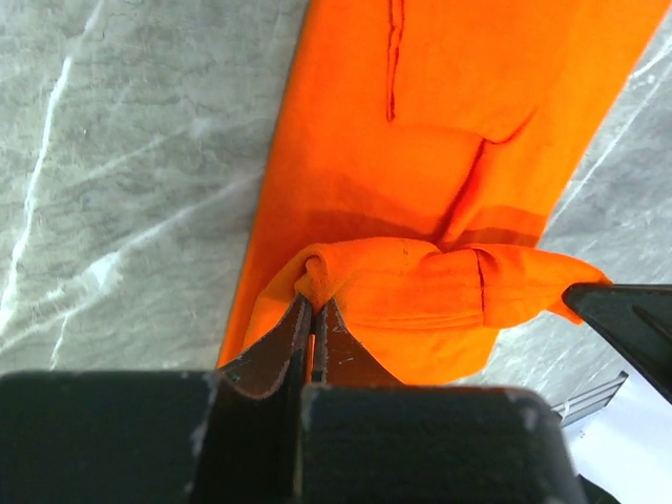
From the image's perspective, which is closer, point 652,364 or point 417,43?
point 417,43

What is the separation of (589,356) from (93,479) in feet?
1.984

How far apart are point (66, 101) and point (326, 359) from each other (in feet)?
0.361

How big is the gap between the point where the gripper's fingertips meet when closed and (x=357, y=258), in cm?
3.3

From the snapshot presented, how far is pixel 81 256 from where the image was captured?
0.148 meters

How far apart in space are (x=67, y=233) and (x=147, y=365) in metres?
0.075

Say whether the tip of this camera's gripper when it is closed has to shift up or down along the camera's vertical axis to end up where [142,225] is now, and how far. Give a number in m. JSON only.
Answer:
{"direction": "up", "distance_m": 0.029}

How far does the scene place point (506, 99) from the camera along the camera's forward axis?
0.624 ft

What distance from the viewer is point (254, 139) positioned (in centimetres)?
15.7

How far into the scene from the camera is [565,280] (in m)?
0.243

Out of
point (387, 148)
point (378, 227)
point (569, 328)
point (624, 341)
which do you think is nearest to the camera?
point (387, 148)

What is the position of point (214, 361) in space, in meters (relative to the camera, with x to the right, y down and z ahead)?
(-0.061, 0.054, 0.208)

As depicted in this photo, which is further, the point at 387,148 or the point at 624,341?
the point at 624,341

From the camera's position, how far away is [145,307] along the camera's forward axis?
0.172 meters

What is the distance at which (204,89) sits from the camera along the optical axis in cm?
13.9

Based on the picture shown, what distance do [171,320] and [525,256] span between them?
0.615 feet

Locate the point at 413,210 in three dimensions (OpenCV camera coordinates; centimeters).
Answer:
(4.1, -2.3, 21.5)

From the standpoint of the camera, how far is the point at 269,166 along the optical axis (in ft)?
0.540

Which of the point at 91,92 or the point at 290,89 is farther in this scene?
the point at 290,89

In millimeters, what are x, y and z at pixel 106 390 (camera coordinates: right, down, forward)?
(-19, 11, 33)

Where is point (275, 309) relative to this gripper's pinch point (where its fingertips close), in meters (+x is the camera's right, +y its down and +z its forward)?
(-0.018, 0.005, 0.021)

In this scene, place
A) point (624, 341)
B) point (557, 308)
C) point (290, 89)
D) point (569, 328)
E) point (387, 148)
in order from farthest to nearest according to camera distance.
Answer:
point (569, 328)
point (557, 308)
point (624, 341)
point (387, 148)
point (290, 89)

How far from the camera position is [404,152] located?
0.191 metres

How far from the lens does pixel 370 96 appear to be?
0.167m

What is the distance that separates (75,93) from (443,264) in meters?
0.170

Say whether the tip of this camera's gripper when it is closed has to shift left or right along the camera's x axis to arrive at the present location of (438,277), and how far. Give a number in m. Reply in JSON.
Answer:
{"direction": "right", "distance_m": 0.060}

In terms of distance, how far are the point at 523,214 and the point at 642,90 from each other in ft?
0.376
